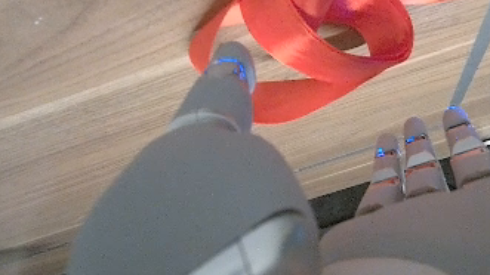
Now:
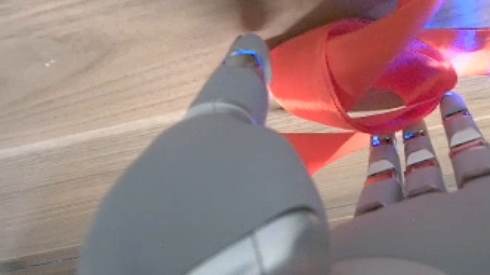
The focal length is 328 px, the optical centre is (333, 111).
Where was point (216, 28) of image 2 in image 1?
out of view
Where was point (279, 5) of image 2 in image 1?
out of view
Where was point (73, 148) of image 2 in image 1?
[70, 111]
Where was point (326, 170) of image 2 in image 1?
[310, 119]
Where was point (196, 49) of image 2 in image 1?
out of view
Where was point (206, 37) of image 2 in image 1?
out of view
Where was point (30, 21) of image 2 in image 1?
out of view
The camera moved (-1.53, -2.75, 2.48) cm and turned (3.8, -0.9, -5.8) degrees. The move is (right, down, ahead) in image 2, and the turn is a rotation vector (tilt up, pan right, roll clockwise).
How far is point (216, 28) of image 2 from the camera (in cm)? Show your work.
Match in image 1: out of view, so can't triangulate
Depth by eye ≈ 15.4 cm
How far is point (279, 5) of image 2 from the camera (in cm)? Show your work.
Match in image 1: out of view, so can't triangulate
Depth by eye ≈ 14.8 cm
